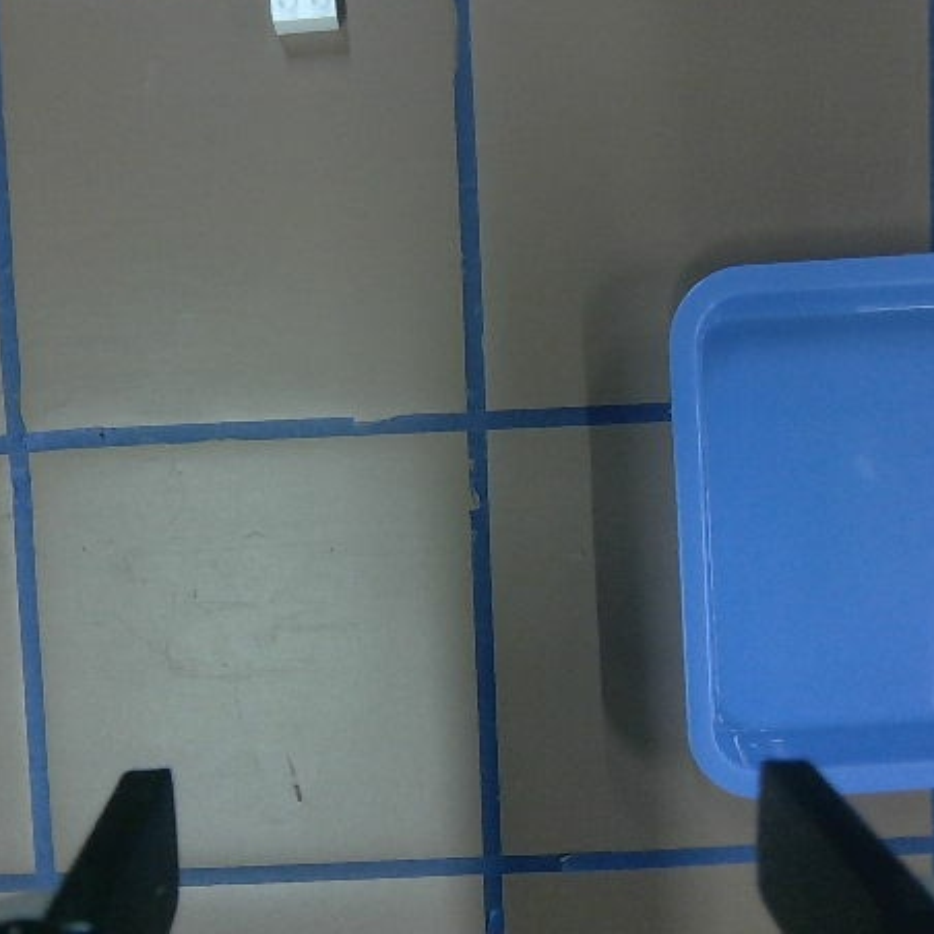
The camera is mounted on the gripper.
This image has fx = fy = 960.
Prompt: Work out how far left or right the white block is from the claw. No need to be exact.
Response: 53 millimeters to the left

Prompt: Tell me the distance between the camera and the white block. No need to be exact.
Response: 478 millimeters

